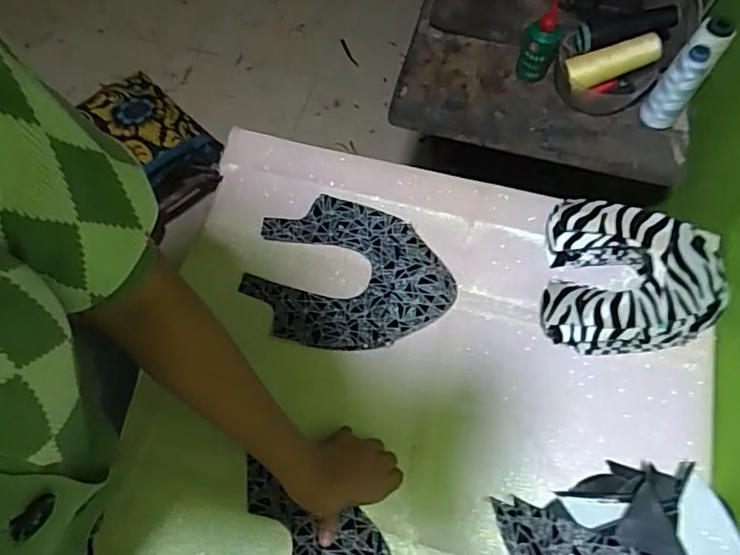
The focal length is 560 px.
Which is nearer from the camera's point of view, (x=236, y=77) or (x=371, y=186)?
(x=371, y=186)

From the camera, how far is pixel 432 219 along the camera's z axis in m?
0.706

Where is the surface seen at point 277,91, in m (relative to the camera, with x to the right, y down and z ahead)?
(-0.313, -0.623, 1.876)

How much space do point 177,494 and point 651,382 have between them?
1.688 ft

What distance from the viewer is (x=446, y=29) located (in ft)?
2.807

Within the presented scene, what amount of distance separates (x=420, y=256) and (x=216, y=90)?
148.5 centimetres

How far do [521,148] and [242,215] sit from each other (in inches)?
15.16

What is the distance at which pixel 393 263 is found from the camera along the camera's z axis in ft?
2.192

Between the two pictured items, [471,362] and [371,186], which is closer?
[471,362]

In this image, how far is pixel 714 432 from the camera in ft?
1.987

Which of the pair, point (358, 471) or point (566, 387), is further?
point (566, 387)

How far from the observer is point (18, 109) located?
0.227 m

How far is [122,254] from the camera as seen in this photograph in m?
0.307

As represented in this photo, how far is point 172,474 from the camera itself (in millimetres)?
569

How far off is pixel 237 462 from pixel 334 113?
1.427 meters

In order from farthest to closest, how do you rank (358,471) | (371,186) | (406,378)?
1. (371,186)
2. (406,378)
3. (358,471)

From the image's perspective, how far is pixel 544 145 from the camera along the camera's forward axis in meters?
0.772

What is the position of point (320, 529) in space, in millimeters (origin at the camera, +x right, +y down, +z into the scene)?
(-49, 247, 550)

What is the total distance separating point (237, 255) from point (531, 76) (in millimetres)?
480

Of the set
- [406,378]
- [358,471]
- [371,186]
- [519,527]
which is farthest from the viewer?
[371,186]

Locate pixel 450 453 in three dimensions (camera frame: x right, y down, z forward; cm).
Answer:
(8.2, 18.2, 58.9)

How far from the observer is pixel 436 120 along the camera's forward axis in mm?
804

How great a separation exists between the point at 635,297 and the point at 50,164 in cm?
55.6
